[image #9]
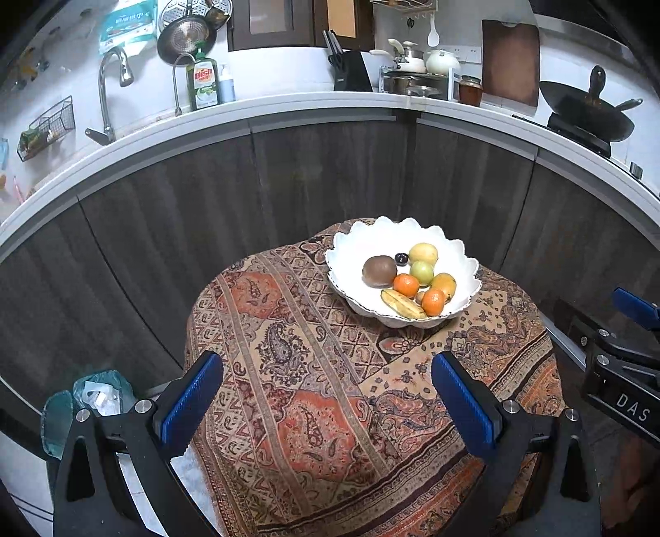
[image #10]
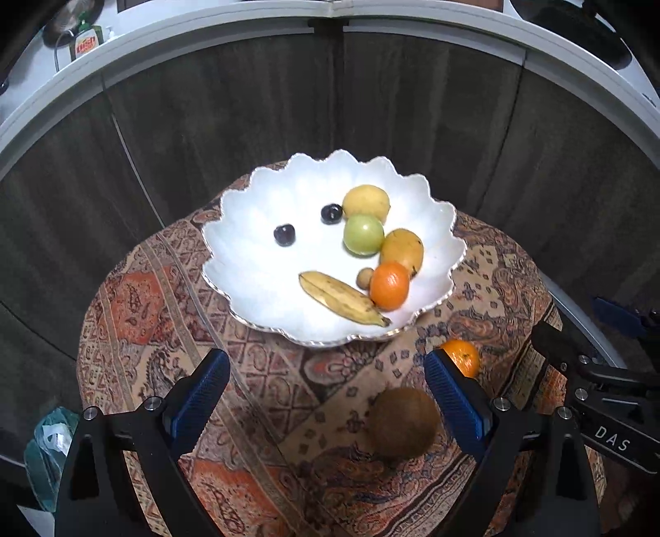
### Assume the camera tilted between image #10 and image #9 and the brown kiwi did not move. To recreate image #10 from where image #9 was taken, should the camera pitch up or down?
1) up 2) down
1

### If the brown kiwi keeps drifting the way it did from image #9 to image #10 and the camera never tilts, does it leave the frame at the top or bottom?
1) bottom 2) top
1

